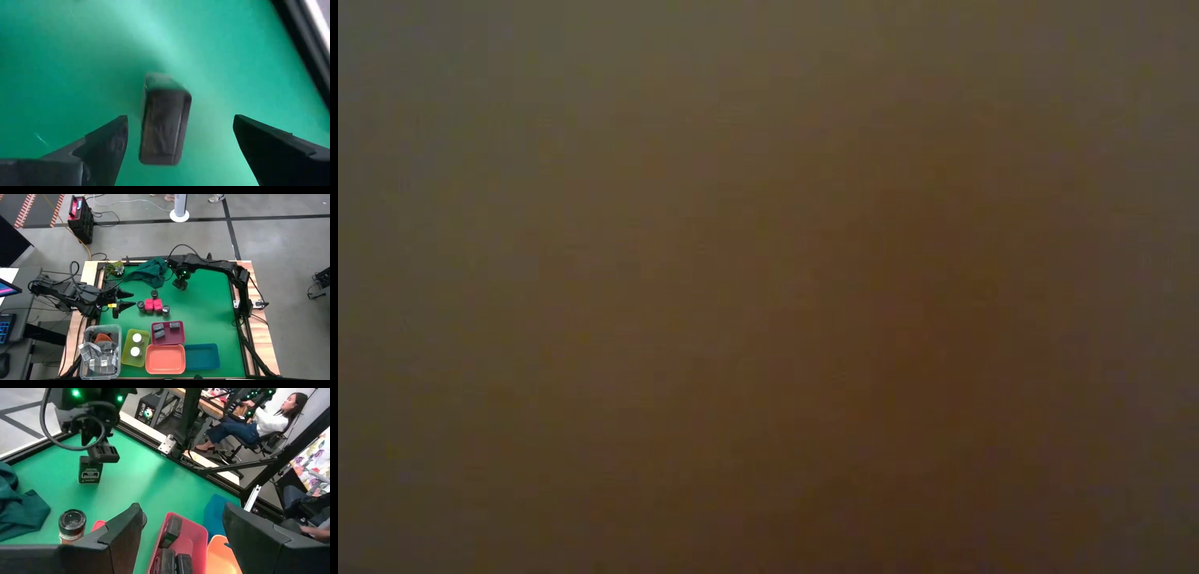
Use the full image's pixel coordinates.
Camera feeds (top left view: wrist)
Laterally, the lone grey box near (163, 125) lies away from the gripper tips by 0.5 in left.
